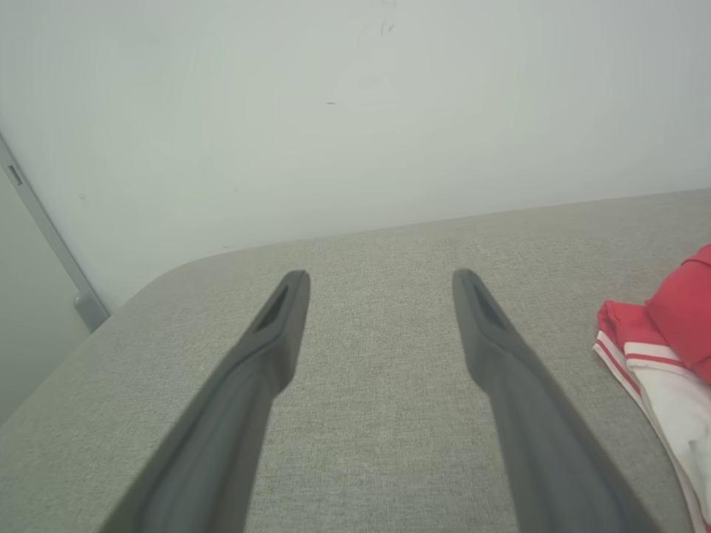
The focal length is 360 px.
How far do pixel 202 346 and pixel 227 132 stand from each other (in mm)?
428

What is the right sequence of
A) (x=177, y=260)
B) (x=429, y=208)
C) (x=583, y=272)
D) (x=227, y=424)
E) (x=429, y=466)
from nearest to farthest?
(x=227, y=424), (x=429, y=466), (x=583, y=272), (x=429, y=208), (x=177, y=260)

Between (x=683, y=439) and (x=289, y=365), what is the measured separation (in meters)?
0.219

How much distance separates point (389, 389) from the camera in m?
0.253

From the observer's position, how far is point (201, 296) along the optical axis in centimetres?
44.0

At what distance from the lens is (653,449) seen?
178 millimetres

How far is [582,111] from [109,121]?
0.805m

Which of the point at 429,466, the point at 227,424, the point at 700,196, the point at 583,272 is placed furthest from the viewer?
the point at 700,196

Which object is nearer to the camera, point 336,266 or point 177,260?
point 336,266

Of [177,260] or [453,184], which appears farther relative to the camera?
[177,260]

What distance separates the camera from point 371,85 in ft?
1.861

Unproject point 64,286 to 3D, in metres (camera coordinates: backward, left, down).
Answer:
(-0.811, 0.611, 0.041)

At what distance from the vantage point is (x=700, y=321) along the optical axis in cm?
18.0

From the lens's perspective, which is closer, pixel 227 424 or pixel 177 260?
pixel 227 424

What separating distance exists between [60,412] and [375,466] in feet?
0.937

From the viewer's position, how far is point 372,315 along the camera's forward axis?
325 millimetres

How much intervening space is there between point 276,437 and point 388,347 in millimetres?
100

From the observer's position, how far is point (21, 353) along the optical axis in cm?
72.1

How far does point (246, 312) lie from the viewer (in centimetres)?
37.9

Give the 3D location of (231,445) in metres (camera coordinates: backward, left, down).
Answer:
(-0.066, 0.022, 0.031)

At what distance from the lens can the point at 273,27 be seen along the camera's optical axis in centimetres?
54.8

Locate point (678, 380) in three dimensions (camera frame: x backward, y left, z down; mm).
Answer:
(-189, -188, 68)

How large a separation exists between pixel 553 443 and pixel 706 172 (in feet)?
2.608
